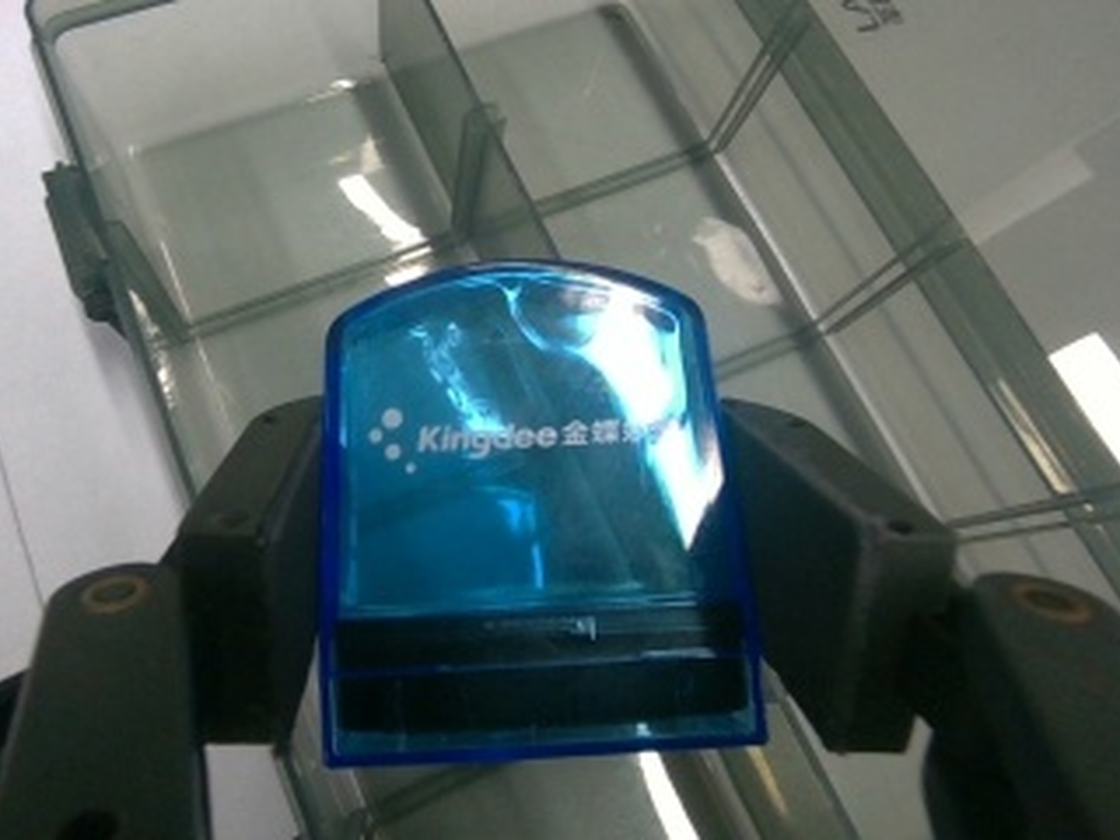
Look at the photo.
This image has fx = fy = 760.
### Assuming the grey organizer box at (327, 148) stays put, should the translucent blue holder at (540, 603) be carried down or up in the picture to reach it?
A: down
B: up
B

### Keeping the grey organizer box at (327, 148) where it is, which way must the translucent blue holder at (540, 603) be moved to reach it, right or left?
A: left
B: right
A

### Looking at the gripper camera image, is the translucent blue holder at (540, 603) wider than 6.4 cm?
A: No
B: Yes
A

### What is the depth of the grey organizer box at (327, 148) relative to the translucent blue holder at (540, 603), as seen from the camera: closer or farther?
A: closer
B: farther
B

